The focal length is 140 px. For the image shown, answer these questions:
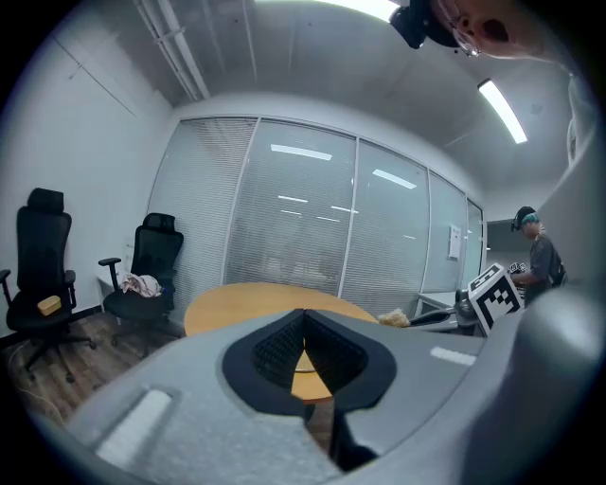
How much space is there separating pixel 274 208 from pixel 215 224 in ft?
1.946

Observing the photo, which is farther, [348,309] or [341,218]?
[341,218]

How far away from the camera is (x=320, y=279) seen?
131.7 cm

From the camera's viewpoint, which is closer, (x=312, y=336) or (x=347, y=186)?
(x=312, y=336)

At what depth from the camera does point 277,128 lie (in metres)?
1.321

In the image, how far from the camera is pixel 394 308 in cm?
138.4

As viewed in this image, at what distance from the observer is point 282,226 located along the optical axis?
1.299 m

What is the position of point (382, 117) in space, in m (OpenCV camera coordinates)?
(1.099, -1.715, 1.477)

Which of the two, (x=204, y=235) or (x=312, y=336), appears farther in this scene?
(x=204, y=235)

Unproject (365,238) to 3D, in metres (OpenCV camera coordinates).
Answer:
(0.627, -0.018, 1.363)

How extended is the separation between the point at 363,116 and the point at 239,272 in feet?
7.864

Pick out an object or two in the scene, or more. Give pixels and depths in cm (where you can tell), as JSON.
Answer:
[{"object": "person", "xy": [541, 256]}, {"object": "table", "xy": [245, 303], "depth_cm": 70.2}]

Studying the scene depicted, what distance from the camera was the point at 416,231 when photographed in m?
1.443

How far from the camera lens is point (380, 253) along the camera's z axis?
4.518 feet

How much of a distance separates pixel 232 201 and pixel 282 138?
2.776 ft

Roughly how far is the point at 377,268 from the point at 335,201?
815 millimetres

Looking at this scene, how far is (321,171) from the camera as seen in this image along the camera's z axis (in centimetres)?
134.9

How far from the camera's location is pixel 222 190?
1.249 metres
